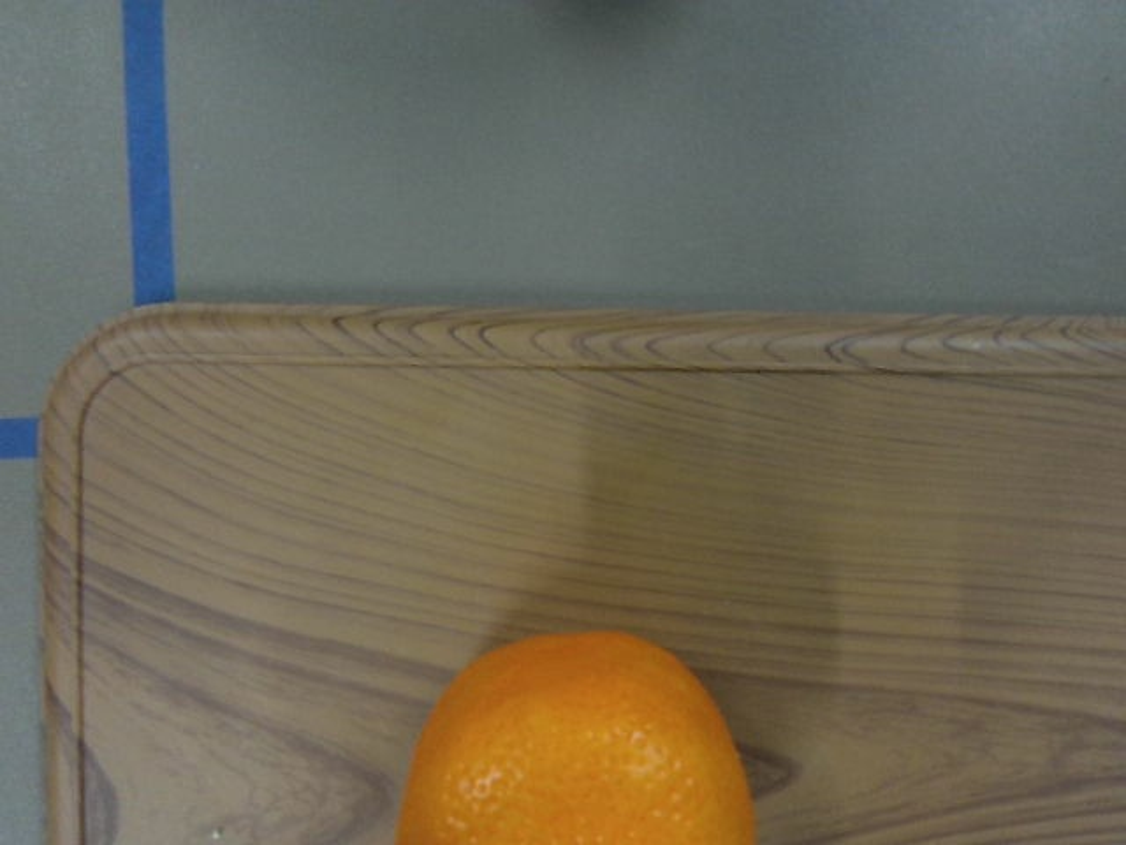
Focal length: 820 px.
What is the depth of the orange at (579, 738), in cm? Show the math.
Actual size ≈ 6.1 cm
Edges: (419, 738), (731, 738)
Size in pixels = 731 - 419 = 312 px
Depth = focal length · actual size / size in pixels = 820 · 6.1 / 312 = 16.0 cm
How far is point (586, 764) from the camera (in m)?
0.145
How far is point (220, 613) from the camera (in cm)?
19.3
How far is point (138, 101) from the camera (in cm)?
20.2
